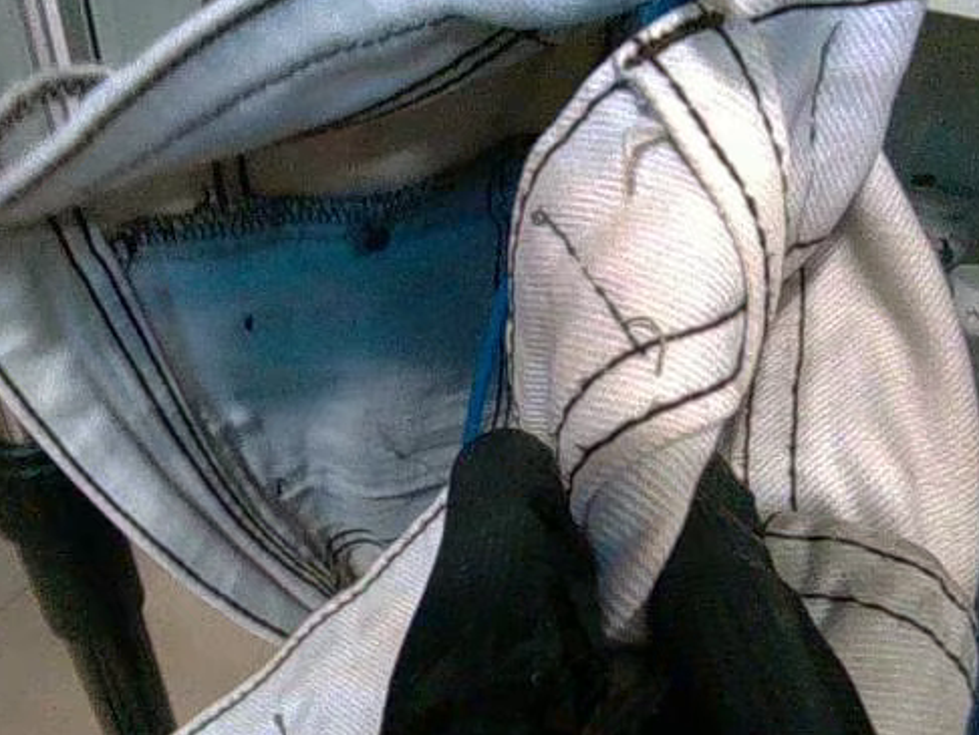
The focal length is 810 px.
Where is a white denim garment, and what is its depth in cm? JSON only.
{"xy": [728, 284], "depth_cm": 6.5}
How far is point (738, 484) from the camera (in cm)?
7.6
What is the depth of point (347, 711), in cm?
9.9
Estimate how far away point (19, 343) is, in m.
0.137
